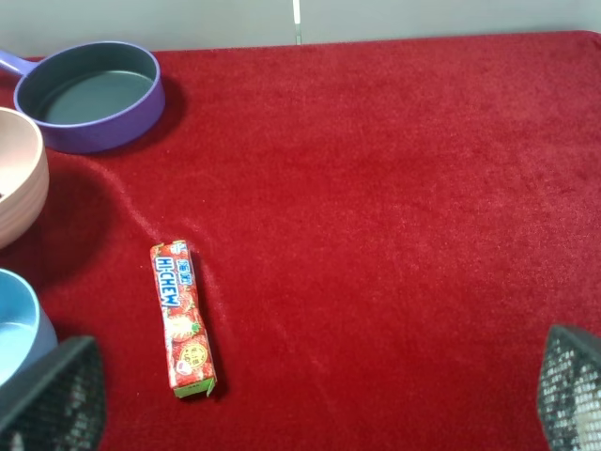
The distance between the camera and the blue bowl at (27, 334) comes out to 431mm.
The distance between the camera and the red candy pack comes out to 393mm.
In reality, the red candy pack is 27mm wide.
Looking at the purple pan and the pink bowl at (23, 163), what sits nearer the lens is the pink bowl.
